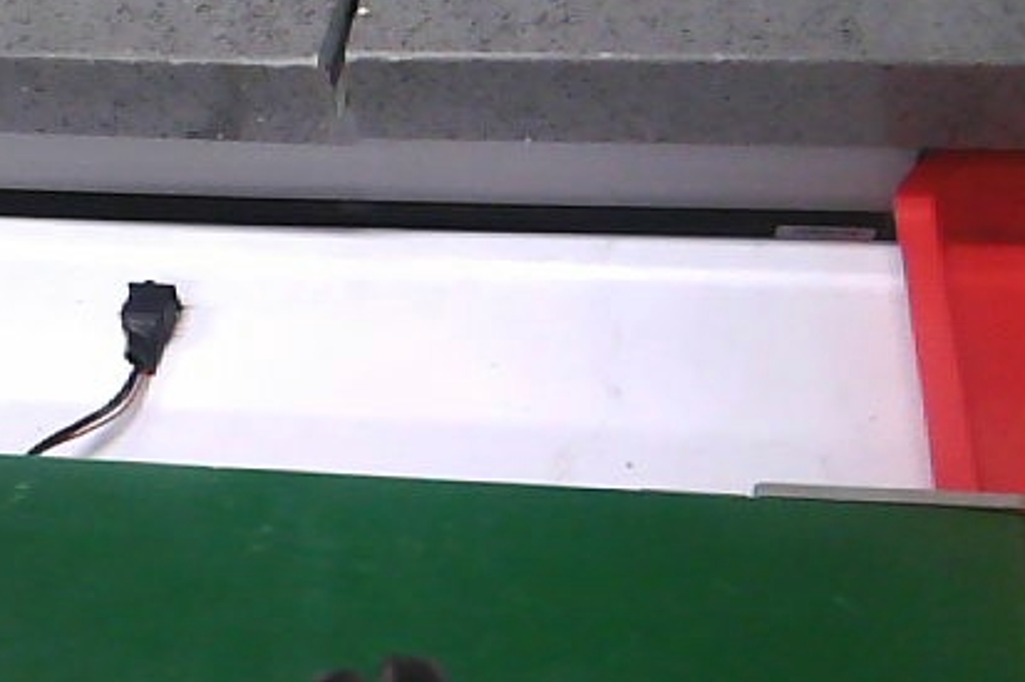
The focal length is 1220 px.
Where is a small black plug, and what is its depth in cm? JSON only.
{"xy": [150, 316], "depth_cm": 50.4}
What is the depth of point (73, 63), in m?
0.476
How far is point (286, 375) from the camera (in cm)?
49.3
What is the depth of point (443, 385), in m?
0.480
